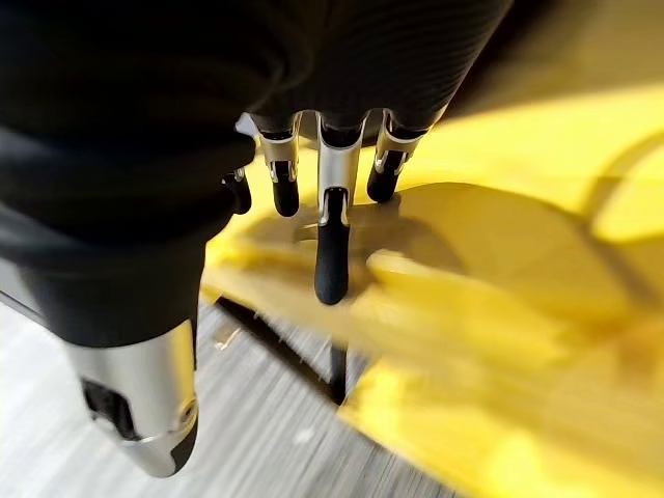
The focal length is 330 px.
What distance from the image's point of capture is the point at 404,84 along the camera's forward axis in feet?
0.249

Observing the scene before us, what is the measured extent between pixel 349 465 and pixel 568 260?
65.8cm

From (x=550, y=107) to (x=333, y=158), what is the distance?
0.142 meters

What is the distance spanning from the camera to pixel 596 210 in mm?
137

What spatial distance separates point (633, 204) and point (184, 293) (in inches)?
6.78

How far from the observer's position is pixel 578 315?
0.102 meters

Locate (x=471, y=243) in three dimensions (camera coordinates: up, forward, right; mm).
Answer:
(9, 137, 65)

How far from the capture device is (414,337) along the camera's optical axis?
0.401ft

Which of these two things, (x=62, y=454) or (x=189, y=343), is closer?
(x=189, y=343)

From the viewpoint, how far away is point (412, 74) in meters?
0.073

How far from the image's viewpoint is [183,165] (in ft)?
0.176

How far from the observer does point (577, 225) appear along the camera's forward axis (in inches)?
5.23

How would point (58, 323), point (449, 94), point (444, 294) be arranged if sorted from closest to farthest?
point (58, 323), point (449, 94), point (444, 294)

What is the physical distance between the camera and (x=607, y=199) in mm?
139

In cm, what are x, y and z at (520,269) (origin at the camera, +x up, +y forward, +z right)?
(-0.1, 12.1, 7.5)

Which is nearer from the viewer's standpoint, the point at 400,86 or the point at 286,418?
the point at 400,86

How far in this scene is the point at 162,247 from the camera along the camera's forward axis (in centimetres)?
5.9

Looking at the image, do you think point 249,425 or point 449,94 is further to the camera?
point 249,425

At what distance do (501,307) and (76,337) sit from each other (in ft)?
0.390

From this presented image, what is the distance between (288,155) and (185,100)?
0.096m

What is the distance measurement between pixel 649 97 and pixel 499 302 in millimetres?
140

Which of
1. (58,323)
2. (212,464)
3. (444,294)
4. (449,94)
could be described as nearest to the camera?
(58,323)

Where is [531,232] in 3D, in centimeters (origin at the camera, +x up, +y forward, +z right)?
(1.3, 13.6, 8.9)
